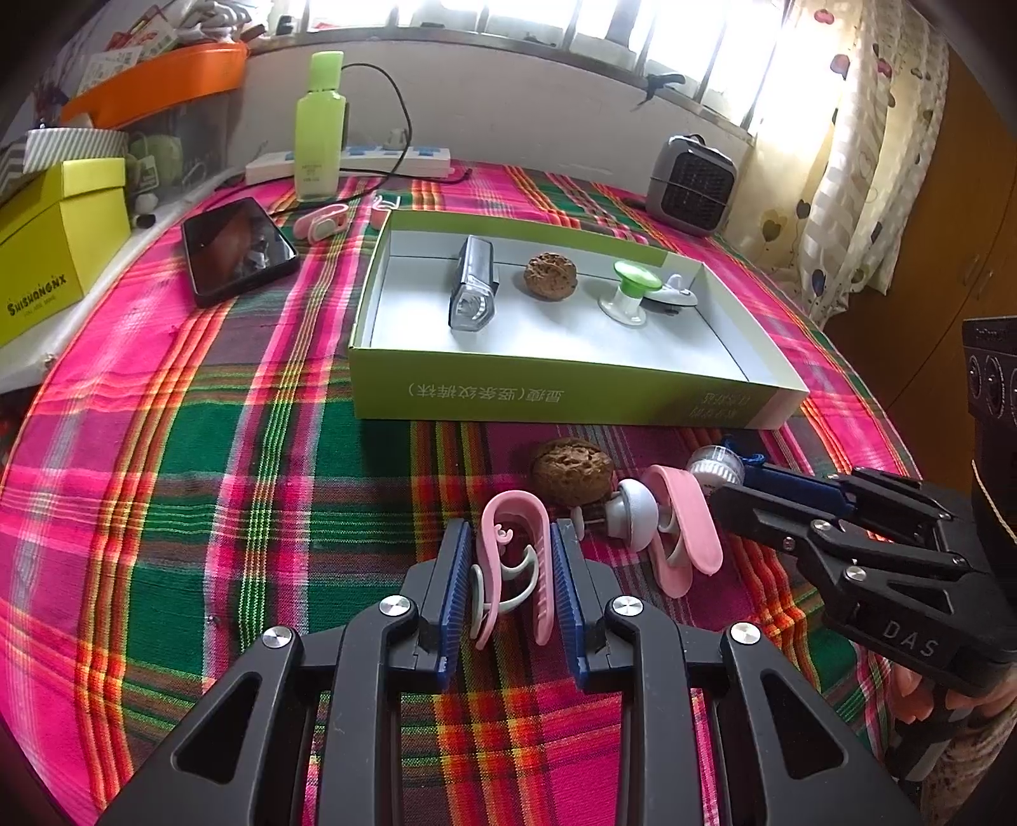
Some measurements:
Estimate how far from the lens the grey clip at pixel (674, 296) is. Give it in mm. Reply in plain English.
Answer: In this image, the depth of the grey clip at pixel (674, 296) is roughly 241 mm.
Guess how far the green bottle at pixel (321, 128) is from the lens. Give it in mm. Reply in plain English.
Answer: Seen from the camera, the green bottle at pixel (321, 128) lies at a depth of 242 mm.
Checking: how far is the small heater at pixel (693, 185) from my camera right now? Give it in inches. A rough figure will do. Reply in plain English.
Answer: In camera coordinates, the small heater at pixel (693, 185) has a depth of 16 in.
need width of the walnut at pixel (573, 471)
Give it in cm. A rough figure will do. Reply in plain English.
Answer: The real width of the walnut at pixel (573, 471) is roughly 3 cm.
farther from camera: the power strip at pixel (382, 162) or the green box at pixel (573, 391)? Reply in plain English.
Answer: Out of the power strip at pixel (382, 162) and the green box at pixel (573, 391), the one further from the camera is the power strip.
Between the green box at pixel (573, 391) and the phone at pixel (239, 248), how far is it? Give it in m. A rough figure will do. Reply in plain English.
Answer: The direct distance between the phone at pixel (239, 248) and the green box at pixel (573, 391) works out to 0.25 m.
